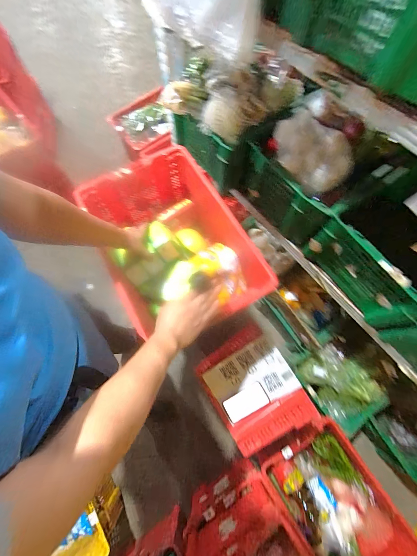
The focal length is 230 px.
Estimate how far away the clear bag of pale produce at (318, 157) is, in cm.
74.3
